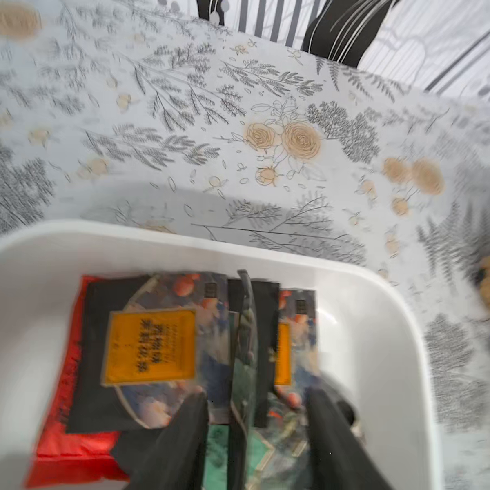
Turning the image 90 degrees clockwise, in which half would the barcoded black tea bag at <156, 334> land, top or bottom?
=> top
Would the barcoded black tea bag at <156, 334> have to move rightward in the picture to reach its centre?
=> yes
